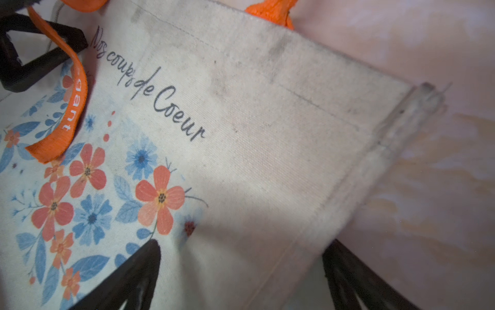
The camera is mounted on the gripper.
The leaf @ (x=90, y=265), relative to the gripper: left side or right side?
Easy: left.
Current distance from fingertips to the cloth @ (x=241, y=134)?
I'd put it at 2.3 inches.
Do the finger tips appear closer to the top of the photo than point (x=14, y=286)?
Yes.
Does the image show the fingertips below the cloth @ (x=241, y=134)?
Yes.
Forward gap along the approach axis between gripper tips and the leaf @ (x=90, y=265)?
About 0.6 inches along the axis.
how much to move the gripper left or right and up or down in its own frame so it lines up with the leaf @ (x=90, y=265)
Move the gripper 4.4 inches left and 1.6 inches down.
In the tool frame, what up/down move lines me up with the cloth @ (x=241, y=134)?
Go 2.0 inches up.
